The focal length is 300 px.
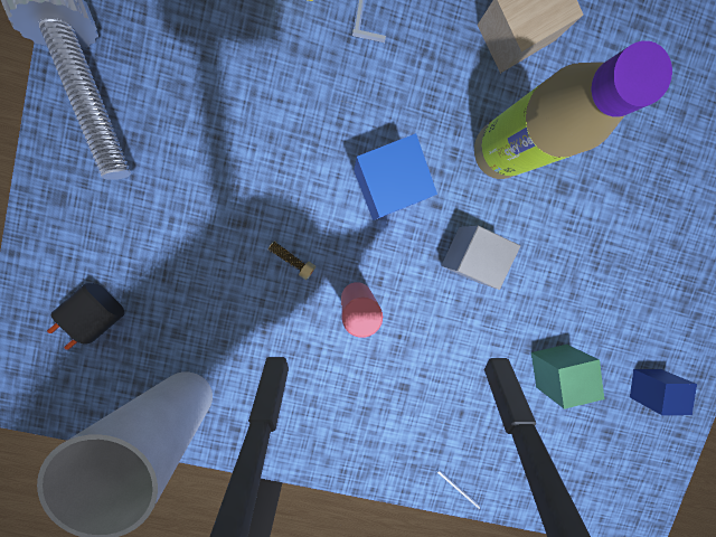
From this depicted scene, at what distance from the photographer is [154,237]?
0.261 m

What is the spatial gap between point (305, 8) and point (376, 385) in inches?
13.27

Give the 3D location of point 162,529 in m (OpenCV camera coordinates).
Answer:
(-0.763, 1.021, 1.167)

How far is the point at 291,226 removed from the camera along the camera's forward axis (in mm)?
267

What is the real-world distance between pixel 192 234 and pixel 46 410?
21.0cm

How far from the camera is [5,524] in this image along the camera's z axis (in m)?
1.126

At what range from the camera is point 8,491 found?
43.84 inches

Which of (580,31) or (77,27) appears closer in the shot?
(77,27)

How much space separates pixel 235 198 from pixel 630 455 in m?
0.472

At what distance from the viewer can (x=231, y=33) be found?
0.247m

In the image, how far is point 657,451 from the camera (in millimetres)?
314

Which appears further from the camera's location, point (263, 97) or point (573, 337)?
point (573, 337)

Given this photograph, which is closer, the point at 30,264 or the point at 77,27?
the point at 77,27

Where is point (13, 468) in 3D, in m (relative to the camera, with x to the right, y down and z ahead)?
(-1.274, 0.740, 1.105)

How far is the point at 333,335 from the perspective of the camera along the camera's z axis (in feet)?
0.917

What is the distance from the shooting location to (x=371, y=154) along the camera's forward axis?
21.9 centimetres

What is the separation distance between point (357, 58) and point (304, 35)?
4.7cm
